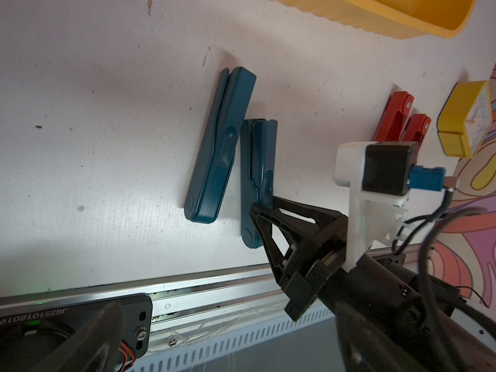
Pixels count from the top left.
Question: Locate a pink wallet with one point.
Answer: I'd need a view that shows the pink wallet, and this one doesn't.

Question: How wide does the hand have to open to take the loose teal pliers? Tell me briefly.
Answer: Around 3.4 cm, I'd say.

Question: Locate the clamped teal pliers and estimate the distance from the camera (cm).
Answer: column 257, row 159, 23.0 cm

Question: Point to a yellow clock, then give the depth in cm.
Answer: column 461, row 118, 42.4 cm

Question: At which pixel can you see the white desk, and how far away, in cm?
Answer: column 46, row 136, 16.5 cm

